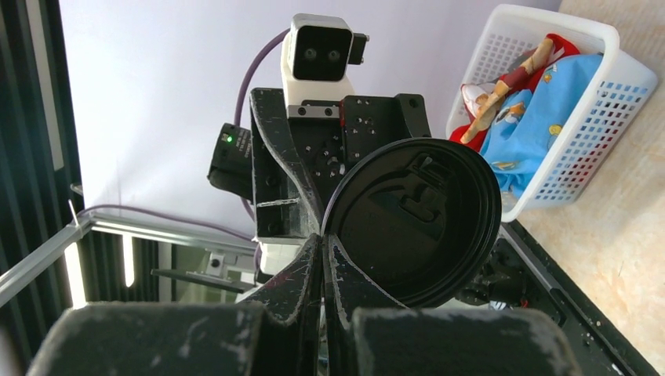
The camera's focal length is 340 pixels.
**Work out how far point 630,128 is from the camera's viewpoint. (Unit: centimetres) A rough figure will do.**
42 cm

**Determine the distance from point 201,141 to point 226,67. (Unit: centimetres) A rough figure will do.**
18 cm

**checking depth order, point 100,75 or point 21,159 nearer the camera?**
point 100,75

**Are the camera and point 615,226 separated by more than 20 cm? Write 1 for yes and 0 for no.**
1

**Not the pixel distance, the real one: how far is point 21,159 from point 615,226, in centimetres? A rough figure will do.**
282 cm

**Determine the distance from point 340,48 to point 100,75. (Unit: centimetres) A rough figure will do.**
70 cm

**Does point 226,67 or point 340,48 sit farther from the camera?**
point 226,67

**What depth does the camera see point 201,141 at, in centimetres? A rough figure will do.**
78 cm

